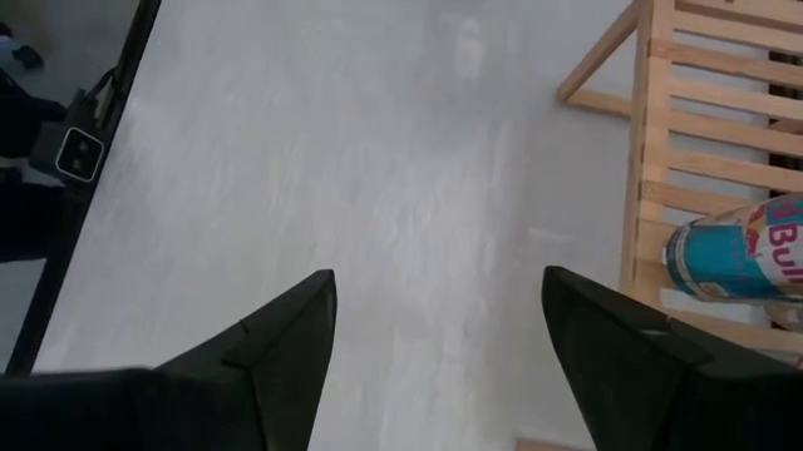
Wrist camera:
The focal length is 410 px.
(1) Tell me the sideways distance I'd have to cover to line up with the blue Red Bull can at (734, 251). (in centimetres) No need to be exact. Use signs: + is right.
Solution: +16
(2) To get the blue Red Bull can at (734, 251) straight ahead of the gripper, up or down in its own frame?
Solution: down
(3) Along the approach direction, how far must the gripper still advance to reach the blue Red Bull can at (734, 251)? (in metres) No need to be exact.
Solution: 0.09
